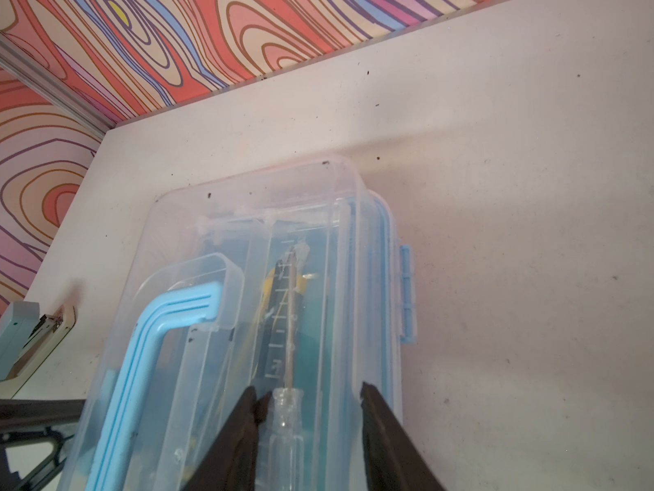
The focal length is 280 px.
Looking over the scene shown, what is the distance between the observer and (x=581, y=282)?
184 millimetres

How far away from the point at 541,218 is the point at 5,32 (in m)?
0.82

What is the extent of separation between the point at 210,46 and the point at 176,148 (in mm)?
156

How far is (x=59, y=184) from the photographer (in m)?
0.54

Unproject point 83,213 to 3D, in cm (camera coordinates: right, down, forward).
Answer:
(-44.8, -5.5, 47.0)

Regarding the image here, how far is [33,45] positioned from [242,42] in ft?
1.34

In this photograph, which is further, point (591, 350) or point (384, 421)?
point (591, 350)

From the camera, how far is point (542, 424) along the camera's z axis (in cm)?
16.6

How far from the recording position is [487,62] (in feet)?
0.89

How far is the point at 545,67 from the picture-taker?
9.73 inches

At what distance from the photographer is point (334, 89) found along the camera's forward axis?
0.34 meters

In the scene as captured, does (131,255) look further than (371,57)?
Yes

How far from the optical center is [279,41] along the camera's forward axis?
0.39m

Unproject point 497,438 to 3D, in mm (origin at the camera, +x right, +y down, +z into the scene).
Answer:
(99, 106, 170)

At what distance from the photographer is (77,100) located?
0.54 metres

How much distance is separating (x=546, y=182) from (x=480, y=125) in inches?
2.77

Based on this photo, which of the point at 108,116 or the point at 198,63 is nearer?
the point at 198,63

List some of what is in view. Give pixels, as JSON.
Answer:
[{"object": "clear-handled screwdriver", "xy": [285, 425]}]
